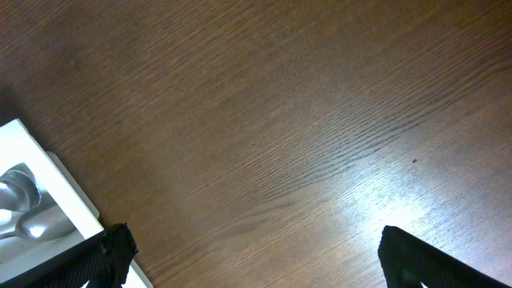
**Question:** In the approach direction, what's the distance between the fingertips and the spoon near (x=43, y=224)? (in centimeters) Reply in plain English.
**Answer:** The approach-axis offset between the TCP and the spoon near (x=43, y=224) is 12.0 cm.

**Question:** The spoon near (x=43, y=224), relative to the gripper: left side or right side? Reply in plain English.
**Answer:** The side of the gripper that the spoon near (x=43, y=224) is on is the left.

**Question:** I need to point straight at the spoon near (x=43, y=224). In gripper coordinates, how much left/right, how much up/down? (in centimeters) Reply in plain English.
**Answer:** The sideways and vertical offset from the gripper's axis to the spoon near (x=43, y=224) is 20.4 cm to the left and 10.4 cm down.

